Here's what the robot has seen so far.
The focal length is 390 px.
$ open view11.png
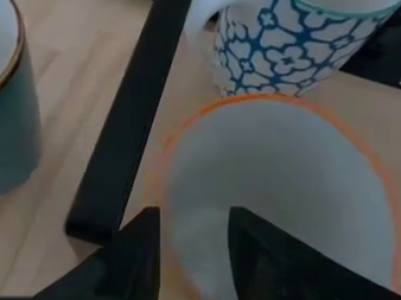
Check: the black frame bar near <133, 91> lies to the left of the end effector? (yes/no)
Yes.
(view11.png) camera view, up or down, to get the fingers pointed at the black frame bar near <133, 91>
Up.
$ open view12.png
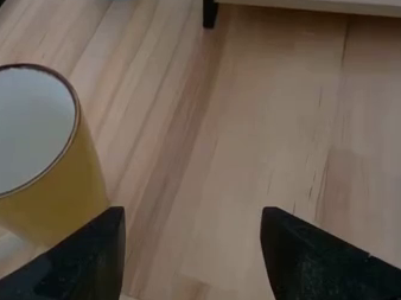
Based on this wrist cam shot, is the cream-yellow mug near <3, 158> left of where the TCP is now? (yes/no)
Yes.
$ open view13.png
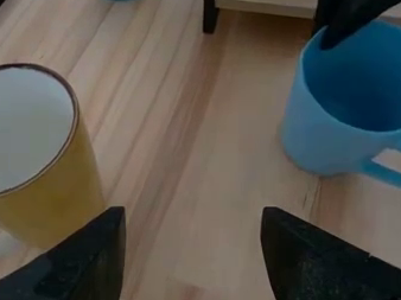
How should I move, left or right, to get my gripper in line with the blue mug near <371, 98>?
Right.
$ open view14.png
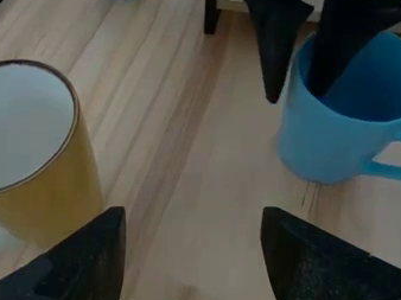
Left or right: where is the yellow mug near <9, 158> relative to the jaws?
Left.
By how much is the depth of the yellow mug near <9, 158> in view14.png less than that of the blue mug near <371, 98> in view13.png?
88 mm.
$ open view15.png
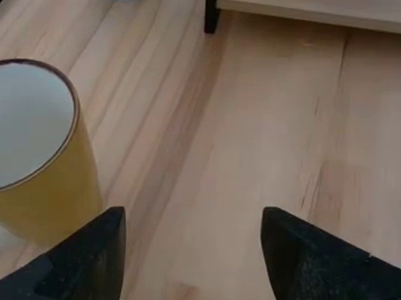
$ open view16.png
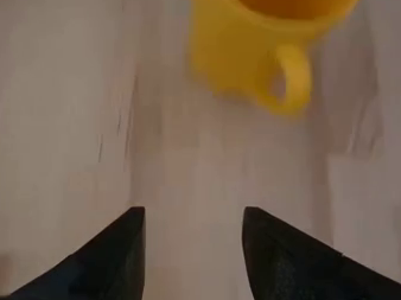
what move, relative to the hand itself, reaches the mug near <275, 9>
Right 61 mm / up 64 mm / forward 171 mm.
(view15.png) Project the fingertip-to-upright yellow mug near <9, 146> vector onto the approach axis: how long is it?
~105 mm.
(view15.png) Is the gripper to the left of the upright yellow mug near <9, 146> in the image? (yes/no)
No.
